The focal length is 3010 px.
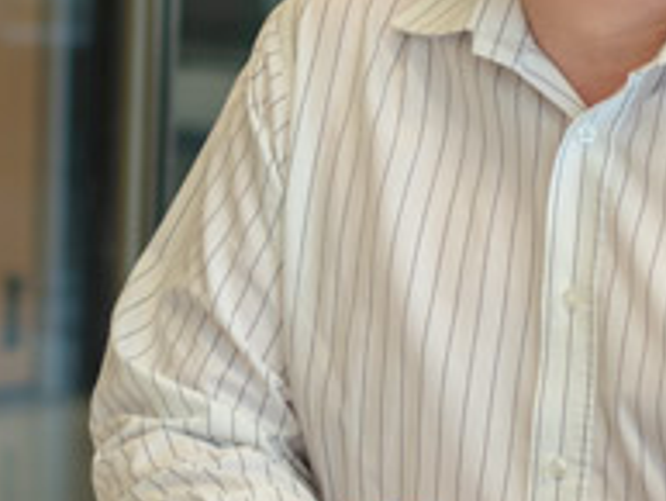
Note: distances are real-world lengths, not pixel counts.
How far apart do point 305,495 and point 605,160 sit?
0.32 metres

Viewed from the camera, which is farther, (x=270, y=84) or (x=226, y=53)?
(x=226, y=53)

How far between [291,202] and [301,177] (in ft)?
0.07

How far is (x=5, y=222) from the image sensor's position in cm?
418

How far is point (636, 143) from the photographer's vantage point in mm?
2143

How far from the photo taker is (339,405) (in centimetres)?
224

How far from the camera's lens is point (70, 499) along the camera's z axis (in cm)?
399

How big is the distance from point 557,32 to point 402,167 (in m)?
0.15

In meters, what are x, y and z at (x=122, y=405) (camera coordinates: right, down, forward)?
(-0.16, 0.12, 2.25)

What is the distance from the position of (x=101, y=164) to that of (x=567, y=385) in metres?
2.01

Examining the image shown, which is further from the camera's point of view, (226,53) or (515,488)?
(226,53)

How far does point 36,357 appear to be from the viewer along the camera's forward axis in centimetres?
415

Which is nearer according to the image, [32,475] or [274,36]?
[274,36]

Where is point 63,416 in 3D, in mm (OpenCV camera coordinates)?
(-367, 226, 4111)

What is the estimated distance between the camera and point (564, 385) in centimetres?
215

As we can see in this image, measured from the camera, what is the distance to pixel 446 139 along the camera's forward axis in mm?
2244

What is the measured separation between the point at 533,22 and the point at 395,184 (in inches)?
6.2

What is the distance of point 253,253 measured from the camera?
226 cm

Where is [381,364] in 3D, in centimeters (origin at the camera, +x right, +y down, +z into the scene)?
(4, 8, 221)

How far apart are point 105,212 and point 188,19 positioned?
341 mm

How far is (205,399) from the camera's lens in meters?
2.21
